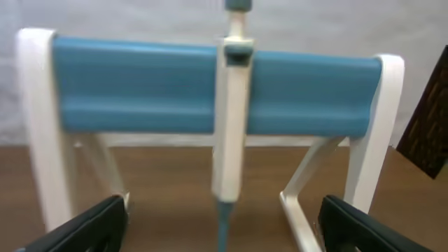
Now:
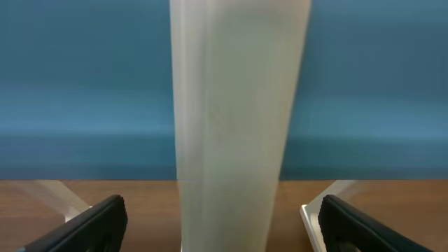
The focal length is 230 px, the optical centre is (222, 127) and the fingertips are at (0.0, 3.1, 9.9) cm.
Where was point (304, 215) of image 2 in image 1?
[282, 197]
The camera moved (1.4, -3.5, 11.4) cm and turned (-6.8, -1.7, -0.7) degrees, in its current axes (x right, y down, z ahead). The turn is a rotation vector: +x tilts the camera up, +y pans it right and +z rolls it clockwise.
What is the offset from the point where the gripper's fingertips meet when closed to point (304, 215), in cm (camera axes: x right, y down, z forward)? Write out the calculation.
In image 1: (282, 197)
Lens distortion: small
Corrected for the turn = (282, 197) rotated by (6.8, 1.7, 0.7) degrees = (287, 169)
Disparity in y = 169 - 215 = -46 px
Pixels from centre = 169 - 127 = 42 px
Depth = (focal length * move down - pixels from centre * move ahead) / disparity = (230 * (-3.5) - 42 * 11.4) / (-46) = (-805 - 478.8) / (-46) = -1283.8 / (-46) = 27.9 cm
Right of the camera ≈ 10.1 cm
Down from the camera ≈ 10.7 cm
From the fingertips = (right, down, depth) - fingertips = (10.1, 10.7, 27.9) - (0.0, 3.1, 9.9) = (10.1, 7.6, 18.0) cm
Between the fingers? no
